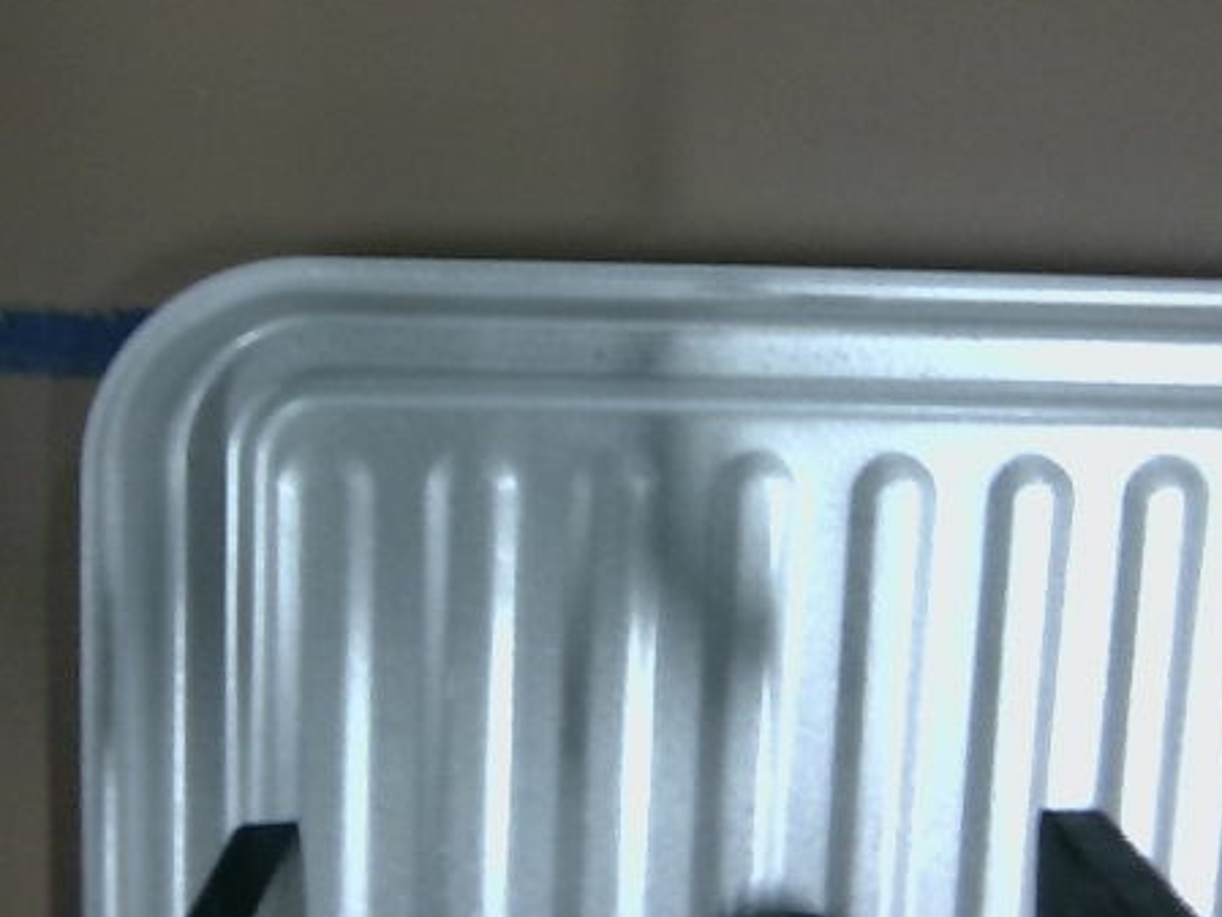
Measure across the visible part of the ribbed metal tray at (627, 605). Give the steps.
Actual size ≈ 9.4 cm
Edge pixels: (757, 270), (757, 904)
Apparent size = 904 - 270 = 634 px
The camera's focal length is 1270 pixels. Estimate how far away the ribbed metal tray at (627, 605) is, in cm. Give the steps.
Depth = focal length × actual size / apparent size = 1270 × 9.4 / 634 = 18.8 cm
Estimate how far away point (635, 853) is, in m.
0.187
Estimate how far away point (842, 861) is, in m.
0.189
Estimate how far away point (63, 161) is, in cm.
17.2
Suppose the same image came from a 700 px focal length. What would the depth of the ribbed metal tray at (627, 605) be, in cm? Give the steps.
Depth = focal length × actual size / apparent size = 700 × 9.4 / 634 = 10.4 cm
